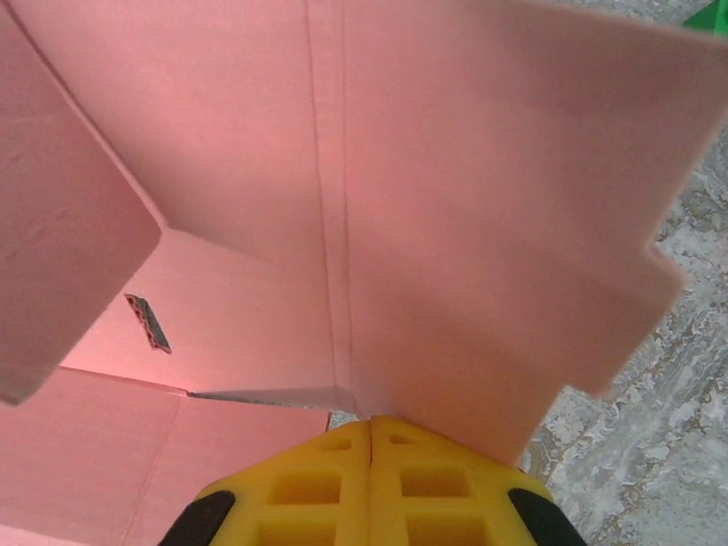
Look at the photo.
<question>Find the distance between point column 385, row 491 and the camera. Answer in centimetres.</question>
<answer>6.4 centimetres.</answer>
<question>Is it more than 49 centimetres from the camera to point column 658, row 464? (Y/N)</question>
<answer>N.</answer>
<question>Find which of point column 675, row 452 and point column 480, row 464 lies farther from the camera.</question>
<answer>Point column 675, row 452.</answer>
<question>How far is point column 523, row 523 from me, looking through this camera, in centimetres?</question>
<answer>5.5 centimetres.</answer>
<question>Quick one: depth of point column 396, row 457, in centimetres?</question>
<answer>7.3 centimetres.</answer>
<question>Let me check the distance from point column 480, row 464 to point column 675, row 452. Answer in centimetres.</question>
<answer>19.9 centimetres.</answer>
